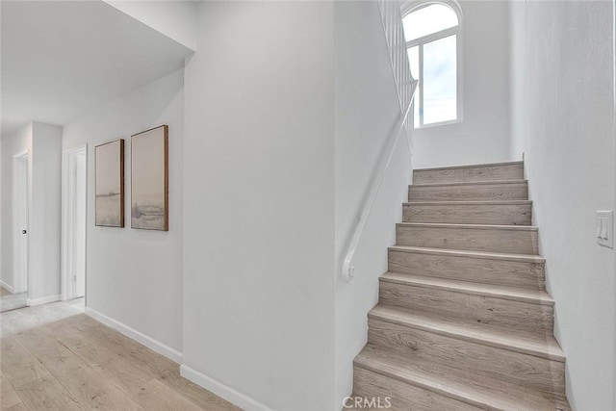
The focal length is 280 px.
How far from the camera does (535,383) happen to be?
138cm

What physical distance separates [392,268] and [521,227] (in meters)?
0.93

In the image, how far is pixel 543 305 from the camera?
1563 mm

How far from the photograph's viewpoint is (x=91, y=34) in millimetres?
1859

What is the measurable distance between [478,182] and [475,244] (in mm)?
731

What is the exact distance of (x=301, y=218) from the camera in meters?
1.49

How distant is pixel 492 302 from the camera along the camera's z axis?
1.68 metres

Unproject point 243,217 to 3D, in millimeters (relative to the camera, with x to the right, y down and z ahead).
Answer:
(-395, 70, 1732)

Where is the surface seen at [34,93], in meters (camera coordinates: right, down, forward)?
(-2.64, -1.08, 2.75)

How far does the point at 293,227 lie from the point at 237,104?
0.88 metres

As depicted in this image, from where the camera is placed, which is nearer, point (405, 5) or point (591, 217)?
point (591, 217)

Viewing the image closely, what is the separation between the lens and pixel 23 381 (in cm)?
201

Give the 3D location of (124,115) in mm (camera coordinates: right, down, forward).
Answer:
(-1815, -886, 2820)

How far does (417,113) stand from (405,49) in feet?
5.45

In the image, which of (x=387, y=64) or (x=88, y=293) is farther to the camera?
(x=88, y=293)

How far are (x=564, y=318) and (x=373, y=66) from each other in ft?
5.93

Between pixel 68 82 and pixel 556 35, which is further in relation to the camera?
pixel 68 82

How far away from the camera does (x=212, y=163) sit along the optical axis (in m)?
1.92

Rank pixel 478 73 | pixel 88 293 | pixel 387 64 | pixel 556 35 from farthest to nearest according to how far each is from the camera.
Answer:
pixel 478 73, pixel 88 293, pixel 387 64, pixel 556 35

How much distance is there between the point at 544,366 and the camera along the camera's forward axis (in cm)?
137

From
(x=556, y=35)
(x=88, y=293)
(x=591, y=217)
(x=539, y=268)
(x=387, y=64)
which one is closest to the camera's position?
(x=591, y=217)

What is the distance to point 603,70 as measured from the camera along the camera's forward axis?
0.95m

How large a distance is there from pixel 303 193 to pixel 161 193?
1.46 metres
